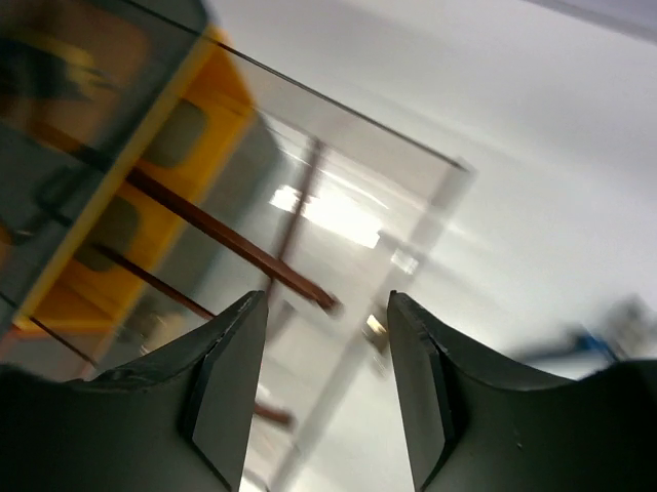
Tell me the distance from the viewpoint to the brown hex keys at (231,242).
224 millimetres.
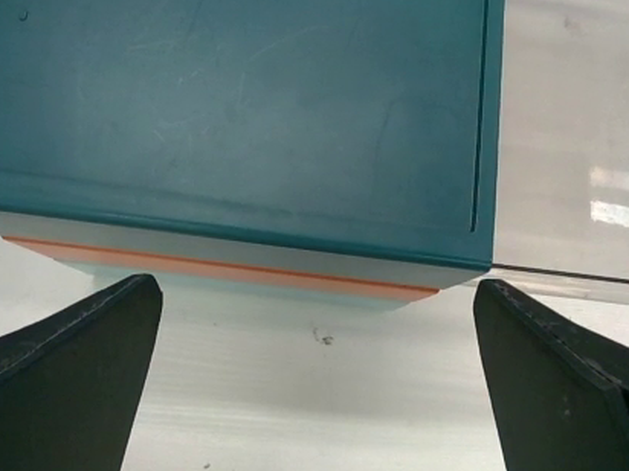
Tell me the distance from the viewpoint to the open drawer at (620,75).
512 millimetres.
